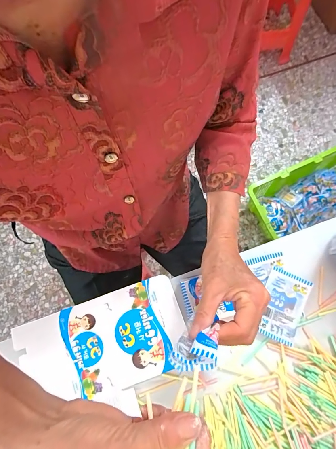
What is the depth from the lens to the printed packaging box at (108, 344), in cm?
38.7
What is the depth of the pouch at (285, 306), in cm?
39.1
